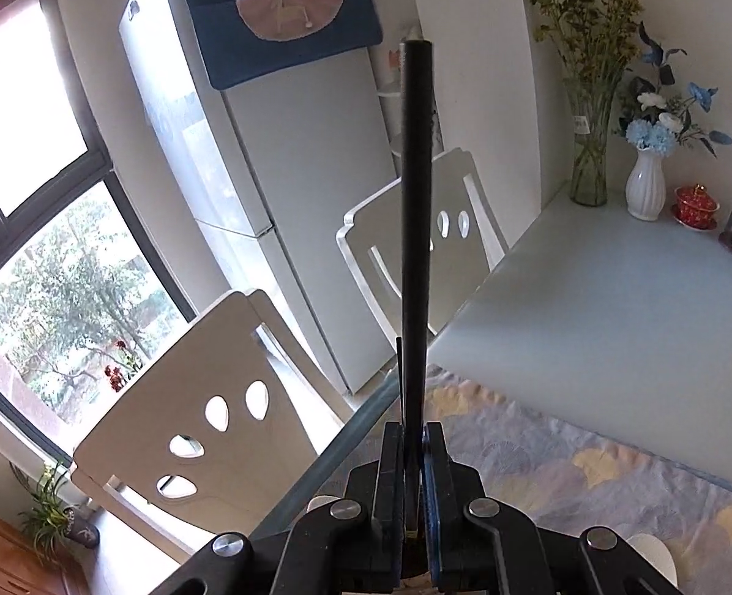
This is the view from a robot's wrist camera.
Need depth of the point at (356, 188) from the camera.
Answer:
~42.8 inches
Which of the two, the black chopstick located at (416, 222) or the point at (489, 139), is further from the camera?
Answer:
The point at (489, 139)
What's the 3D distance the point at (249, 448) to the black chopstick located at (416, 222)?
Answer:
~19.8 inches
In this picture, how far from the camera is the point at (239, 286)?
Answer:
~52.6 inches
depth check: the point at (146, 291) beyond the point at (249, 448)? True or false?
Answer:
True
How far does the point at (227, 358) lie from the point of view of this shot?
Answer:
~18.2 inches
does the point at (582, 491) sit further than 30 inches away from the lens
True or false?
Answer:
False
